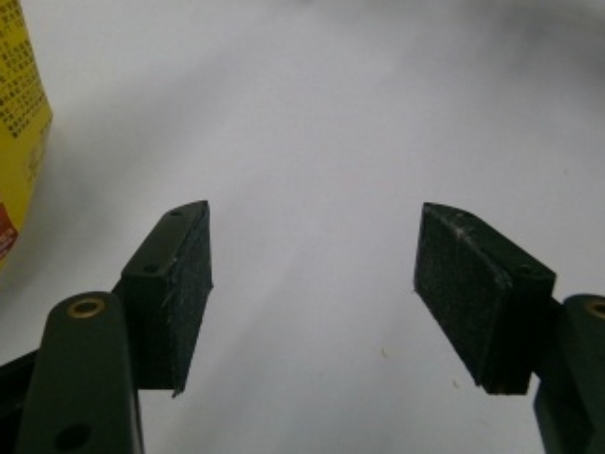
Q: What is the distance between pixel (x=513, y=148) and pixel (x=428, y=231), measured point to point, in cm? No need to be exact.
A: My estimate is 20 cm.
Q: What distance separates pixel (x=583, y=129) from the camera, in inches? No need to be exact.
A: Somewhere near 12 in.
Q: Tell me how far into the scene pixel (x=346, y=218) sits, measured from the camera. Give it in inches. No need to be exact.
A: Looks like 8 in.
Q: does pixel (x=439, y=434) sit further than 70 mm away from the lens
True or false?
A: True
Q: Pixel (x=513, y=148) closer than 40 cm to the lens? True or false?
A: True
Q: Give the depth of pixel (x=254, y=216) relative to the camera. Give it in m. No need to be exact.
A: Roughly 0.20 m.
